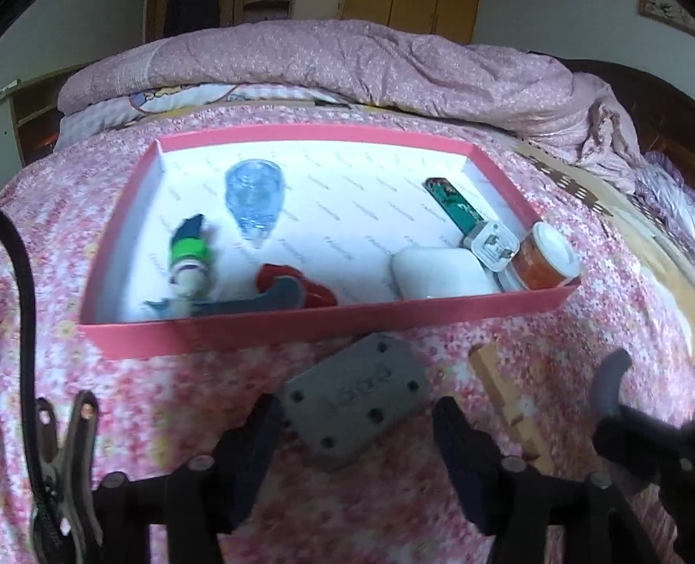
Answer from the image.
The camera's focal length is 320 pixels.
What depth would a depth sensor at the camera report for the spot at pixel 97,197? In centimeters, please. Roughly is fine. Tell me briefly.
Somewhere near 20 cm.
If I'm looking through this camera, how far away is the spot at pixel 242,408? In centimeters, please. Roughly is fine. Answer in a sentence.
The depth is 12 cm.
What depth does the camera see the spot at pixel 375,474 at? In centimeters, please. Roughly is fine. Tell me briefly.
About 11 cm from the camera.
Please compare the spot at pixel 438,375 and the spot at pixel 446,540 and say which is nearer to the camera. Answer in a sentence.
The spot at pixel 446,540 is nearer the lens.
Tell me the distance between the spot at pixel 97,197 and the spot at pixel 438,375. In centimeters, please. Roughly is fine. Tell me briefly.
Around 29 cm.
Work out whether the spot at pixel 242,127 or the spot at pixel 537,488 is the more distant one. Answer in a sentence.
The spot at pixel 242,127 is farther.
